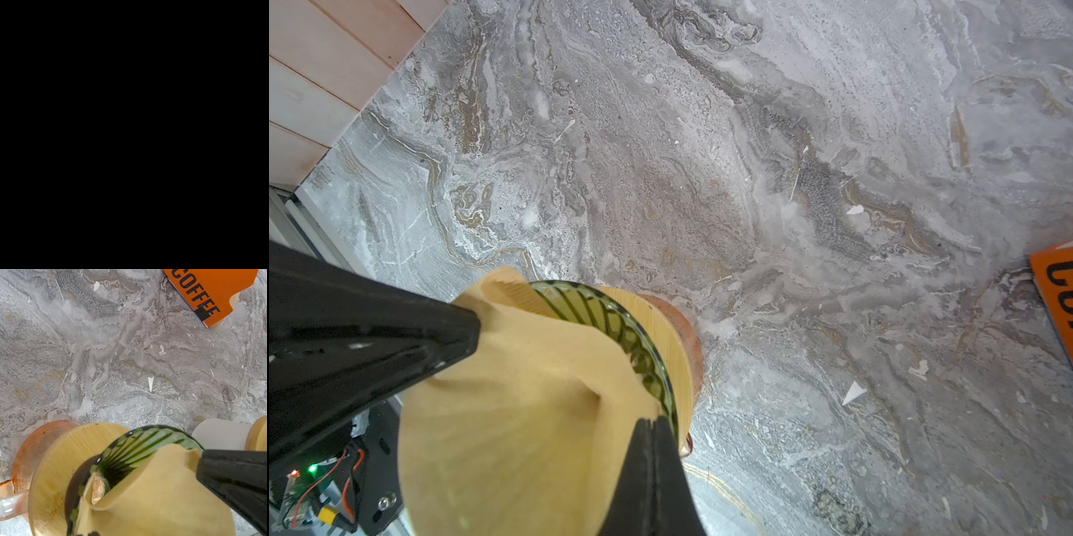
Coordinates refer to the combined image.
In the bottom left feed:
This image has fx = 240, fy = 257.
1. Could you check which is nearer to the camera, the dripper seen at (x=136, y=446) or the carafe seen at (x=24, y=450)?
dripper
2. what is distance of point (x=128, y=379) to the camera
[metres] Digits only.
0.306
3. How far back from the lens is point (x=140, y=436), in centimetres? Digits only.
12.1
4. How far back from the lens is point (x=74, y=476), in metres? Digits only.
0.145
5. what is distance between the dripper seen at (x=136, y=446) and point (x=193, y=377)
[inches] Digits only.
10.7
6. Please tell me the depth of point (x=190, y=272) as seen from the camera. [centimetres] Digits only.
34.5
